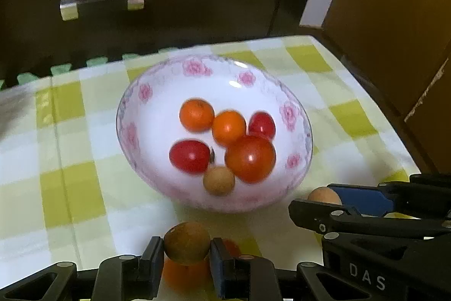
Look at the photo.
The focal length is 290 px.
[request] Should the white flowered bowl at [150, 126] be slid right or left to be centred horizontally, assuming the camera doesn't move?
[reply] Right.
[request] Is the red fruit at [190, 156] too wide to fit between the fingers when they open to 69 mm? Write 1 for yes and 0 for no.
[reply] 0
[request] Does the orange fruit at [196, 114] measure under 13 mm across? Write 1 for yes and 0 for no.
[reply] 0
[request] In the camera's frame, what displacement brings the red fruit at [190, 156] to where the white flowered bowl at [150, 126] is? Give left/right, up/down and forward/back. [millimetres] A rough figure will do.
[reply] Left 37 mm, up 30 mm, forward 33 mm.
